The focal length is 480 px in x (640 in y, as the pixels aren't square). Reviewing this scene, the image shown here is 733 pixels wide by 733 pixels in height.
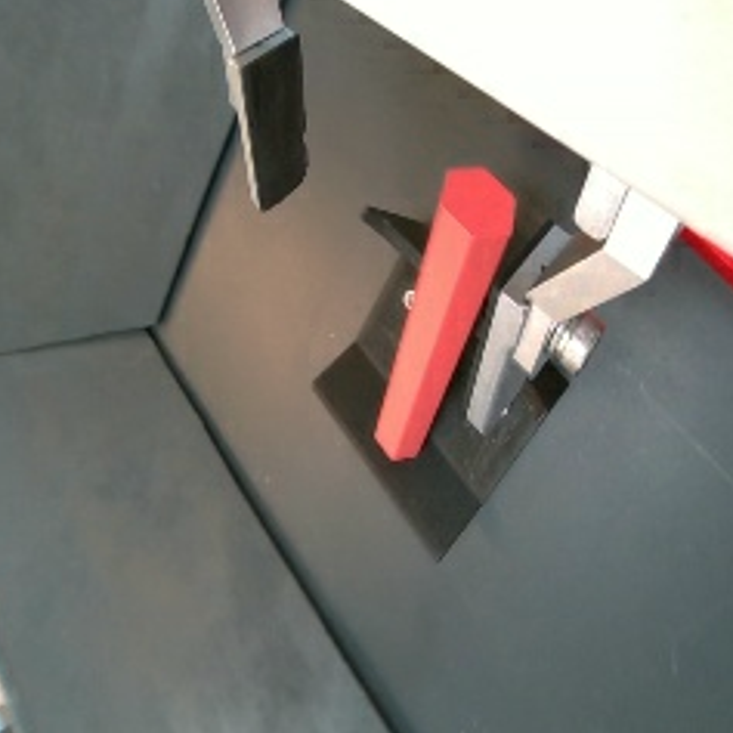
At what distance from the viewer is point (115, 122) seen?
1.222ft

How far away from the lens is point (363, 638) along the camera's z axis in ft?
1.205

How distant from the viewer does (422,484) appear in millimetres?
307

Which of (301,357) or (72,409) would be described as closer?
(301,357)

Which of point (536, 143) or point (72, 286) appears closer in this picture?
point (536, 143)

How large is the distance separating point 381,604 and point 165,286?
0.280 metres

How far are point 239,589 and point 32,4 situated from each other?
0.358 meters

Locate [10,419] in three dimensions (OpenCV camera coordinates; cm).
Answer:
(-32.0, 3.6, 41.9)

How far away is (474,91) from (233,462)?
29.1cm

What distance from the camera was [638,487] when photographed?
0.269 metres

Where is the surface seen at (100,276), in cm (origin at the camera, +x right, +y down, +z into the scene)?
(-23.9, -6.0, 42.3)

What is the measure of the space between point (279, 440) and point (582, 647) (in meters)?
0.239

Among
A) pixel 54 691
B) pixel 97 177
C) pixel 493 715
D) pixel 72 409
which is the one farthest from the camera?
pixel 72 409

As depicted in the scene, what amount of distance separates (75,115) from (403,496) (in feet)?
1.089

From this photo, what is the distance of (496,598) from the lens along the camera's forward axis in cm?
31.4

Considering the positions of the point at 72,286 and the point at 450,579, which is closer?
the point at 450,579

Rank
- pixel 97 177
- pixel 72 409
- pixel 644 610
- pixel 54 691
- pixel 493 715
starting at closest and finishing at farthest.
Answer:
pixel 644 610, pixel 493 715, pixel 54 691, pixel 97 177, pixel 72 409

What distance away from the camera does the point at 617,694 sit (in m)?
0.282

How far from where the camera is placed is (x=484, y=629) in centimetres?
31.9

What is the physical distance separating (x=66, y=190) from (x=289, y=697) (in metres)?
0.353

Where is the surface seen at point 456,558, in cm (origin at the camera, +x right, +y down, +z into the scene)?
(6.0, 9.7, 32.5)

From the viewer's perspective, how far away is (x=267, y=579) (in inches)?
15.04

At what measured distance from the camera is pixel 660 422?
26.2cm
